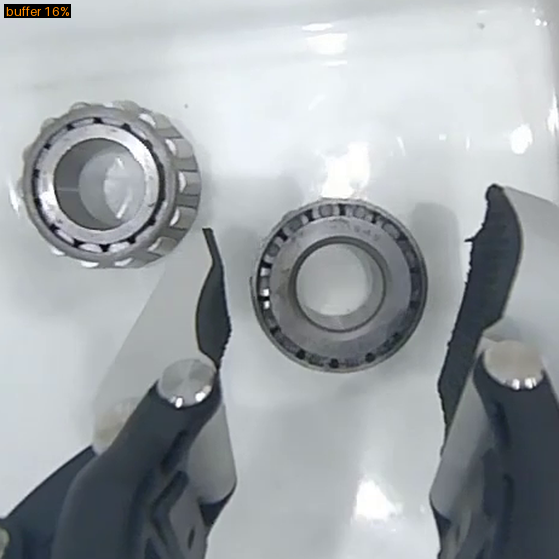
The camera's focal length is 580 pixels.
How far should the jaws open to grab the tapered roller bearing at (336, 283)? 3.8 centimeters
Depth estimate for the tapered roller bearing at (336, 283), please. 13.5 centimeters
